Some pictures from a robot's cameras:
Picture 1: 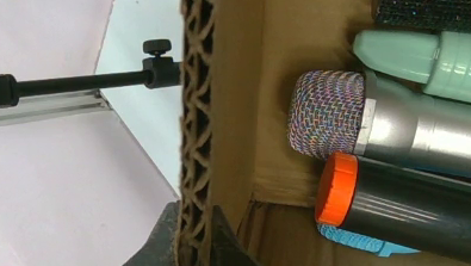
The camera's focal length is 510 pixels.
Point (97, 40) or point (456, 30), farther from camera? Point (97, 40).
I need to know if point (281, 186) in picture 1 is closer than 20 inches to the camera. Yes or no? Yes.
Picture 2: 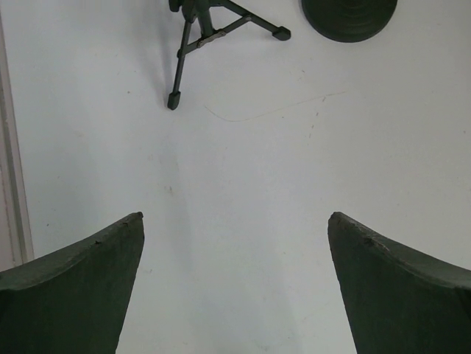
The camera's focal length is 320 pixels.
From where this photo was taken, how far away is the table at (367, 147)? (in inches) 14.1 inches.
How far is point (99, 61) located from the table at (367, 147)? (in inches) 13.1 inches.
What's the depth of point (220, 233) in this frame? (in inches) 14.1 inches.
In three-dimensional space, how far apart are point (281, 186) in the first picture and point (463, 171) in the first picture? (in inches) 3.5 inches.
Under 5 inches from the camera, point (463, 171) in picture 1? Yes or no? No.
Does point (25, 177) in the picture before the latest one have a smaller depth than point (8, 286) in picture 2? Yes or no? No.
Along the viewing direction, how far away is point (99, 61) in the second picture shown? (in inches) 15.0 inches.
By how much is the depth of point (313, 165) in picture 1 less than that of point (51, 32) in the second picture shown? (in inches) 4.5 inches.
